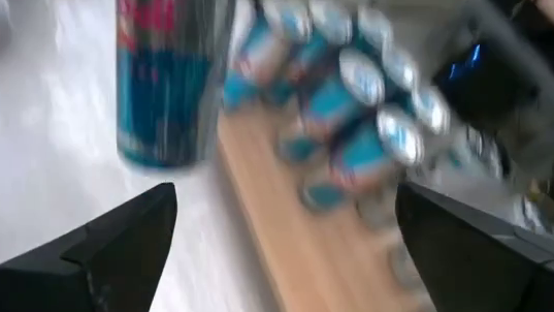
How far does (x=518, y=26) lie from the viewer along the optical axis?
2.07 m

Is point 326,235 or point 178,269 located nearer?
point 178,269

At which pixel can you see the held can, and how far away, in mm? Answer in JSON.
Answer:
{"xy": [170, 65], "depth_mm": 151}

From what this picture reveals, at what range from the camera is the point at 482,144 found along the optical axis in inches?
12.70

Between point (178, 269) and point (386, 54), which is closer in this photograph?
point (178, 269)

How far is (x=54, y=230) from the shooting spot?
290mm

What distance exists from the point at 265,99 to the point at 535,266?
37.1 centimetres

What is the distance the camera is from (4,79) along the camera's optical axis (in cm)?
33.1

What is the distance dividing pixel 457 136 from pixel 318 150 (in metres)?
0.14

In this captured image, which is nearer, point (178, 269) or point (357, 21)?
point (178, 269)

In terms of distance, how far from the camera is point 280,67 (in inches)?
13.23

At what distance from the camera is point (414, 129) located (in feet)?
1.04

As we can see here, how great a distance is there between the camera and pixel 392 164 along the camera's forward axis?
301mm

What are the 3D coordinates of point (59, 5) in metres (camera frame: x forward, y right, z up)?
(0.407, -0.283, 0.195)

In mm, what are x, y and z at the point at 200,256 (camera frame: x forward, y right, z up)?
(344, -80, -104)

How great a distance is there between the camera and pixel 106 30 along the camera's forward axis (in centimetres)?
42.5

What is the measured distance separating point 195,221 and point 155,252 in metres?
0.28

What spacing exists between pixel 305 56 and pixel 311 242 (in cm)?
19.6
